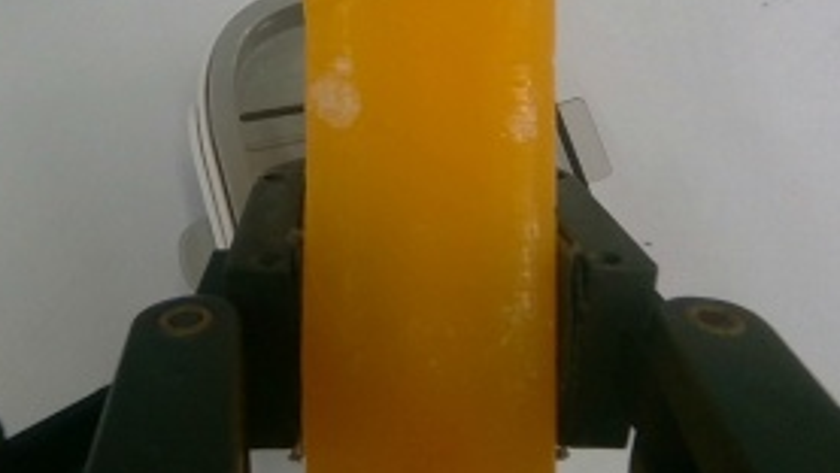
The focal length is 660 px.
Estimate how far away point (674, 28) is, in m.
0.226
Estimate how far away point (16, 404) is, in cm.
18.9
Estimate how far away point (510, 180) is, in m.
0.074
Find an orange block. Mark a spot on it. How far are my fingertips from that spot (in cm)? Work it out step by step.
Where the fingertips would meet: pixel (405, 226), depth ≈ 11.2 cm
Orange block: pixel (429, 304), depth ≈ 7.4 cm
Ahead = object depth - fingertip depth = 7.4 - 11.2 = -3.8 cm
Right of the fingertips ≈ 0.0 cm
Down from the fingertips ≈ 0.6 cm
Total distance = sqrt(ahead^2 + right^2 + down^2) = sqrt((-3.8)^2 + 0.0^2 + 0.6^2) = 3.8 cm
